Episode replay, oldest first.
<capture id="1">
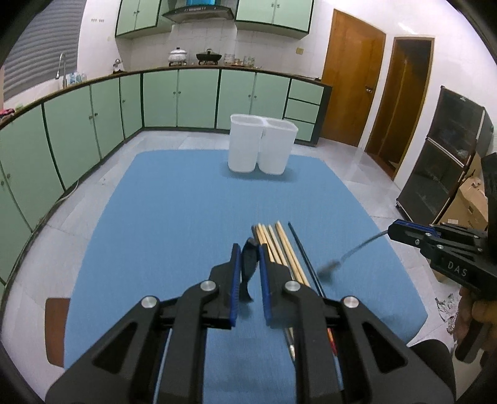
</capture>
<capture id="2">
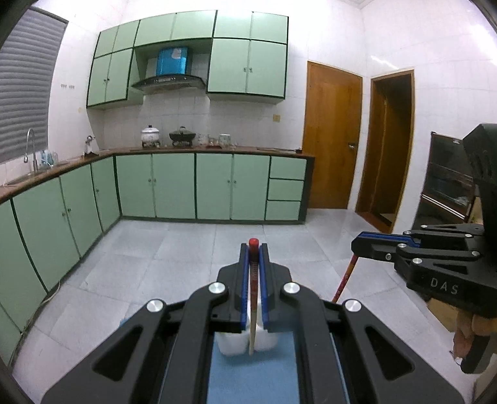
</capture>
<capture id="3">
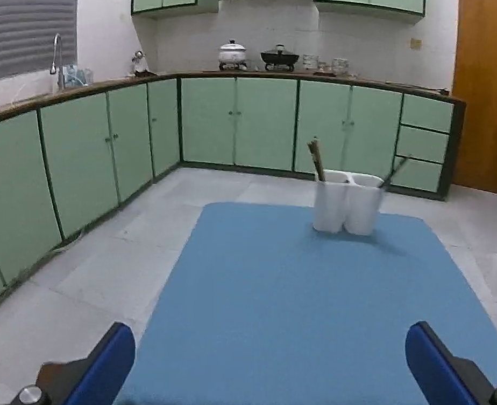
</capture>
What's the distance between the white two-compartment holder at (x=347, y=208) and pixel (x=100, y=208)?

5.1ft

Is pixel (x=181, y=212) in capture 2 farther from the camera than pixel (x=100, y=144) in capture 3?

Yes

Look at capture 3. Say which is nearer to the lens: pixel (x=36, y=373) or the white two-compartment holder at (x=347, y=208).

The white two-compartment holder at (x=347, y=208)

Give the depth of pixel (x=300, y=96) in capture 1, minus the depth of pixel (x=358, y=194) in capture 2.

-2.9ft

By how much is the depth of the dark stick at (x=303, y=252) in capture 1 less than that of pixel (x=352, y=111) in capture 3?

6.3ft

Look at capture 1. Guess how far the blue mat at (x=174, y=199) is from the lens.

1.1ft

